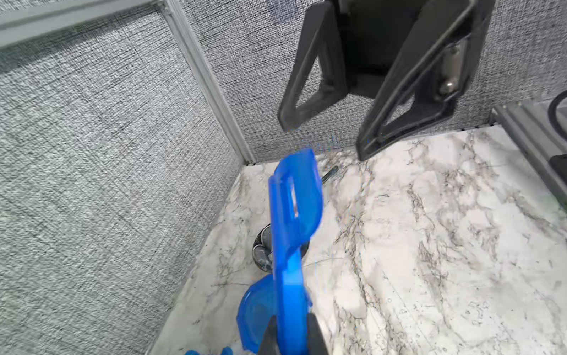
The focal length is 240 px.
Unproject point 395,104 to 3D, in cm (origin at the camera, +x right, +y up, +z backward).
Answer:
(5.8, 3.5, -12.5)

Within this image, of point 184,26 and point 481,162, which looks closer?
point 481,162

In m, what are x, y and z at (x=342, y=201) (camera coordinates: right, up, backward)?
(0.133, -0.051, -0.532)

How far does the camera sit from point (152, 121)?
0.54 m

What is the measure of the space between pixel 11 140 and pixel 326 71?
0.44 meters

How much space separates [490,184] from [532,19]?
31.5cm

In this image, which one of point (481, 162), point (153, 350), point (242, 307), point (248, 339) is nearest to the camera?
point (248, 339)

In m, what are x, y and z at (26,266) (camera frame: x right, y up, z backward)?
(-0.357, -0.116, -0.329)

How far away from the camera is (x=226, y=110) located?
742 millimetres

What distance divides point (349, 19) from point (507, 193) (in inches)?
18.34

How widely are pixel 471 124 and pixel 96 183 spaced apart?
32.82 inches

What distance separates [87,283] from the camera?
0.39 metres

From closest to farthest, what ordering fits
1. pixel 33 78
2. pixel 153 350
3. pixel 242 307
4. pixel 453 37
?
1. pixel 453 37
2. pixel 242 307
3. pixel 33 78
4. pixel 153 350

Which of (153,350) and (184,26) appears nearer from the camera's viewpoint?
(153,350)

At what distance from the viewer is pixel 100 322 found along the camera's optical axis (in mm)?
392

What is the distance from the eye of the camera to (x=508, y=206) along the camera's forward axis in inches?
15.97

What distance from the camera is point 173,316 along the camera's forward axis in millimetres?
450

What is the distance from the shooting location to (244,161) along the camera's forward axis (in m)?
0.83

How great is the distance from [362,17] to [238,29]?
0.56 meters

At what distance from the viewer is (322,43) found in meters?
0.16

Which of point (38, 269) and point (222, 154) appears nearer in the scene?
point (38, 269)

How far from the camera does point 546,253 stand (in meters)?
0.34

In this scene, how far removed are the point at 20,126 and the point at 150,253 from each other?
276mm
